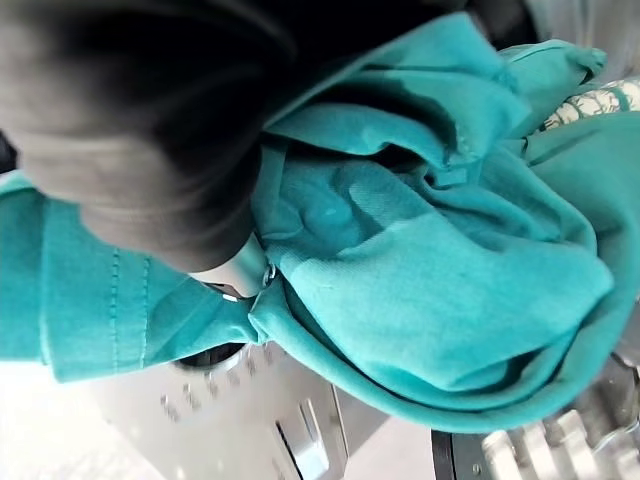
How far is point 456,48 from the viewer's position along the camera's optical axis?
0.072 m

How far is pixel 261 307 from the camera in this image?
0.102 meters

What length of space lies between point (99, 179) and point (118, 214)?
0.013m

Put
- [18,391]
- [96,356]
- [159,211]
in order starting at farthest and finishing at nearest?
[18,391]
[96,356]
[159,211]

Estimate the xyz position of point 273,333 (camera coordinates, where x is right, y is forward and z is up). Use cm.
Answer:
(-1.0, 10.3, -2.6)

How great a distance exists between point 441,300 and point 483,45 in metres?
0.061

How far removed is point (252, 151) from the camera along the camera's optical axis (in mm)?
78

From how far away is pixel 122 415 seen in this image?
0.201 m

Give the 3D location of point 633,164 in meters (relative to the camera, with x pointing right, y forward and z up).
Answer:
(0.122, 0.116, 0.033)

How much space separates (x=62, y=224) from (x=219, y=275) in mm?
44

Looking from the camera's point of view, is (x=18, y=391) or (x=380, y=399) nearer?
(x=380, y=399)

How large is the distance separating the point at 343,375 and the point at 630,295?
79mm

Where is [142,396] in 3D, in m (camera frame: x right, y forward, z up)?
(-0.103, 0.203, -0.091)

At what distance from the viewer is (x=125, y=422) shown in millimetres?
203

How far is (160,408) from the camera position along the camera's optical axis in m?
0.212

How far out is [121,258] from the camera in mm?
87

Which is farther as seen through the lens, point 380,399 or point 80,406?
point 80,406

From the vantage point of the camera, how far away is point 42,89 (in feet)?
0.144

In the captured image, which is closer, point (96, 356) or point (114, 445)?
point (96, 356)

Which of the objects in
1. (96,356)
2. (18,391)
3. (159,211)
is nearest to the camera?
(159,211)

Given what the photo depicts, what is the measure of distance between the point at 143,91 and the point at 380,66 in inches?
2.29

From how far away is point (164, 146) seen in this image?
5.5 centimetres

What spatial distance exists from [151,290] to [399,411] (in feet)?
0.255
